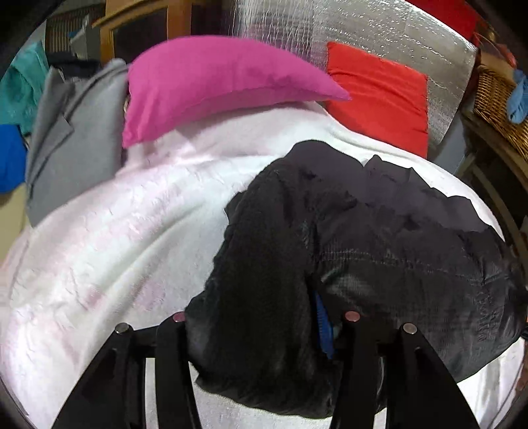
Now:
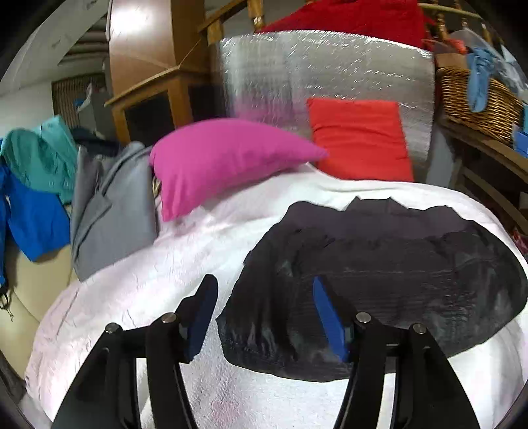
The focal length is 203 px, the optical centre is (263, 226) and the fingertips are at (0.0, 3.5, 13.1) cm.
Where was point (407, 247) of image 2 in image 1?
[443, 237]
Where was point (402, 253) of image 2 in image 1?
[441, 244]
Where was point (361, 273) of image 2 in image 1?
[400, 261]
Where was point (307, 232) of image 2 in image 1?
[325, 182]
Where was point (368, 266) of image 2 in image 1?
[409, 254]
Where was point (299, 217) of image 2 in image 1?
[311, 161]
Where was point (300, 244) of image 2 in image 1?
[317, 195]
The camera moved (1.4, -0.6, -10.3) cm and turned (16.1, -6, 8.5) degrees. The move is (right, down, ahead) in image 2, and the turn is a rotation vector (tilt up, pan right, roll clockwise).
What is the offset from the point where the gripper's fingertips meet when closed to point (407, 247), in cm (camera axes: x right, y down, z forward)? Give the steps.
Match in image 1: (443, 237)
Lens distortion: too large to triangulate
Depth by eye ≈ 23.9 cm
Right of the camera ≈ 20.9 cm
Down from the camera ≈ 3.1 cm
From the fingertips = (right, down, depth) − fingertips = (20.9, 3.1, 23.9) − (0.0, 3.5, 13.1) = (20.9, -0.4, 10.8) cm
If I closed now, would that point be between the fingertips? no
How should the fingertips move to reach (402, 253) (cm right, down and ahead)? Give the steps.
Match in image 1: (441, 244)
Lens distortion: too large to triangulate
Depth by eye ≈ 23.3 cm
Right of the camera ≈ 19.4 cm
Down from the camera ≈ 3.8 cm
From the fingertips = (right, down, depth) − fingertips = (19.4, 3.8, 23.3) − (0.0, 3.5, 13.1) = (19.4, 0.3, 10.2) cm
If I closed now, would that point be between the fingertips? no
